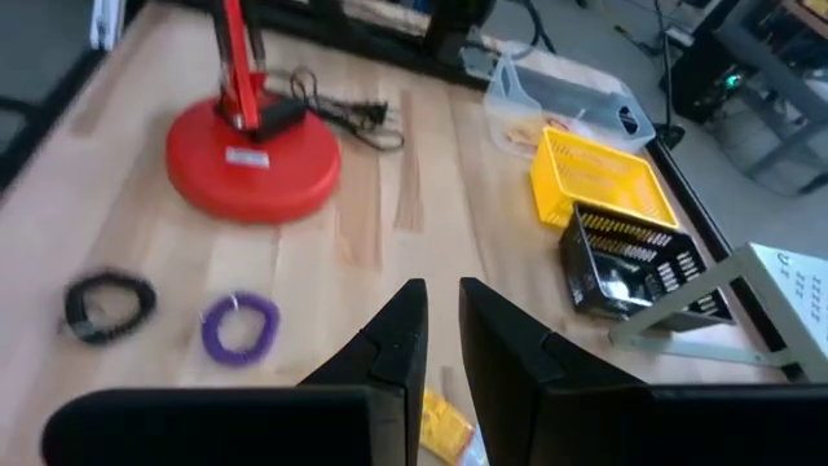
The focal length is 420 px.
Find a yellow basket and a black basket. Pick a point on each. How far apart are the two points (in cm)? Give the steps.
Yellow basket: pixel (585, 172), depth: about 52.7 cm
Black basket: pixel (630, 259), depth: about 48.0 cm
Gap in the image plane: about 11.1 cm
Depth gap = 52.7 - 48.0 = 4.7 cm
Total distance = sqrt(gap in the image plane^2 + depth gap^2) = sqrt(11.1^2 + 4.7^2) = 12.1 cm
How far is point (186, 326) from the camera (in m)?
0.283
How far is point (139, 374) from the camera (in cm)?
25.7
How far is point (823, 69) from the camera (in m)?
2.787
